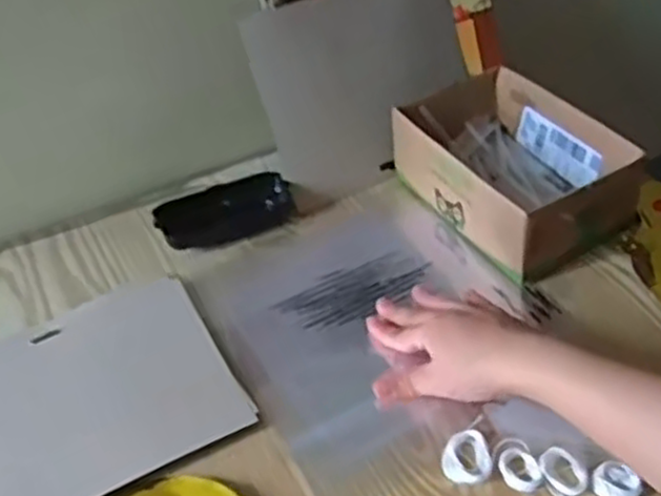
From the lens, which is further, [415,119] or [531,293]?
[415,119]

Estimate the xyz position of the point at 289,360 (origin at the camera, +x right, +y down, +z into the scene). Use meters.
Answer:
(-0.027, 0.081, 0.558)

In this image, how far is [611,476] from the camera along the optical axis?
0.450m

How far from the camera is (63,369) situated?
581 mm

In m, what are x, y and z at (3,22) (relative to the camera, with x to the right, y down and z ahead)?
(-0.264, -0.184, 0.701)

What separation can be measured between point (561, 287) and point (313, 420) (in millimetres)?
218

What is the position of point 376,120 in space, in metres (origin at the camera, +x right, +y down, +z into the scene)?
(0.044, -0.114, 0.710)

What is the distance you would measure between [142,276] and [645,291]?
40.0cm

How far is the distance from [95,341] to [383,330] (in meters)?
0.210

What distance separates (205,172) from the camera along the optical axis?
2.517ft

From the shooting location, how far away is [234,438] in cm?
51.3

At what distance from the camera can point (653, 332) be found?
0.536 meters

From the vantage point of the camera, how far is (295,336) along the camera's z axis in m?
0.574

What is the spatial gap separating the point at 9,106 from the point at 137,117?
0.102m

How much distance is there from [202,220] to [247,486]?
0.270 m

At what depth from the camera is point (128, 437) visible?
52.9 cm

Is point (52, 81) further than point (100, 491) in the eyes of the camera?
Yes

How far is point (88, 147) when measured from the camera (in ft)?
2.452

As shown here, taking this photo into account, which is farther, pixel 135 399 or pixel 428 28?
pixel 428 28

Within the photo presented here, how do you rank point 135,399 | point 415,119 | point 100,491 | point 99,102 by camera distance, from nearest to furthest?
point 100,491 → point 135,399 → point 415,119 → point 99,102

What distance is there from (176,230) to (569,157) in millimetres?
340

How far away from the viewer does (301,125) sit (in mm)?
691

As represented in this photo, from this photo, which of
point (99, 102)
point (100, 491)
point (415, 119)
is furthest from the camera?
point (99, 102)
